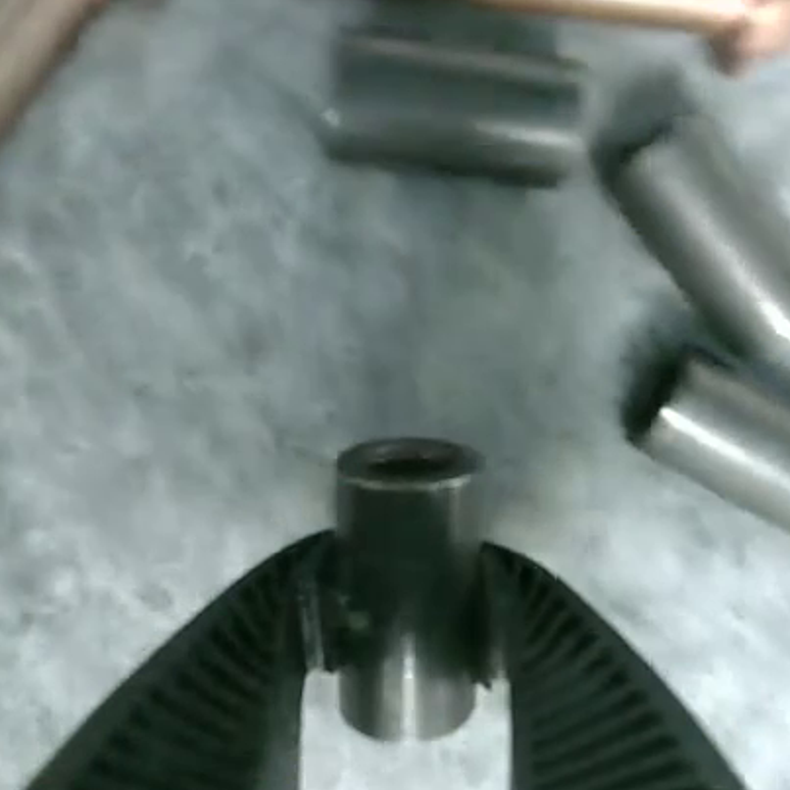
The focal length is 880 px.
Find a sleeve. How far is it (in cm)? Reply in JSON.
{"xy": [402, 575], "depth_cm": 10.5}
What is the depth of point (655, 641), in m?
0.14
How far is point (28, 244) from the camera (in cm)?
12.1
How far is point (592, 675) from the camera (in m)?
0.10
